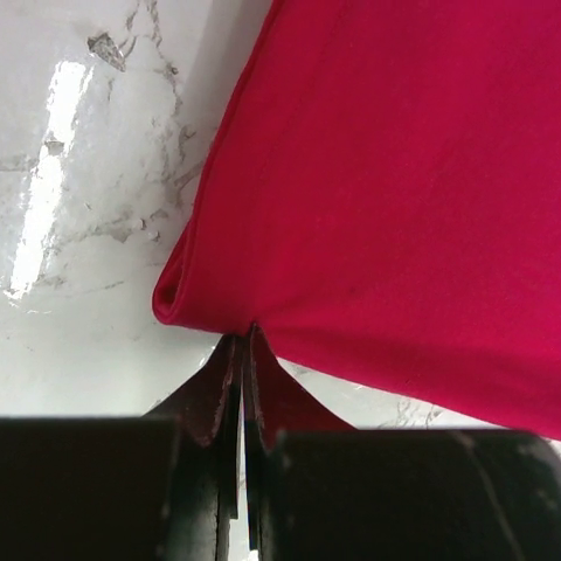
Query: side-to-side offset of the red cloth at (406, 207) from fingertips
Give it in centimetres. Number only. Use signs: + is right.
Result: 5.1
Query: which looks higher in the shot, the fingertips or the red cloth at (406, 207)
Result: the red cloth at (406, 207)
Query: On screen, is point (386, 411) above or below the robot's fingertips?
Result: below
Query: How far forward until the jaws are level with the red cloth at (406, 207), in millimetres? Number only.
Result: 28
